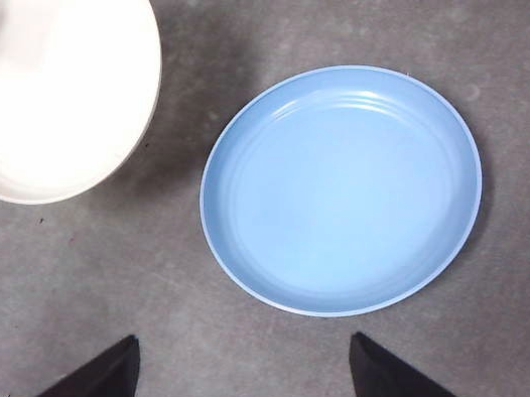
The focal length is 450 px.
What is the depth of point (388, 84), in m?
0.354
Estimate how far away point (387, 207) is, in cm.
33.2
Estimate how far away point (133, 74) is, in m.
0.336
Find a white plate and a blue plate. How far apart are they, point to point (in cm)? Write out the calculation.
White plate: pixel (39, 96), depth ≈ 36.5 cm
Blue plate: pixel (342, 192), depth ≈ 34.7 cm
Difference in the image plane ≈ 25.1 cm
Depth difference = 36.5 - 34.7 = 1.8 cm
Distance = sqrt(difference in the image plane^2 + depth difference^2) = sqrt(25.1^2 + 1.8^2) = 25.2 cm
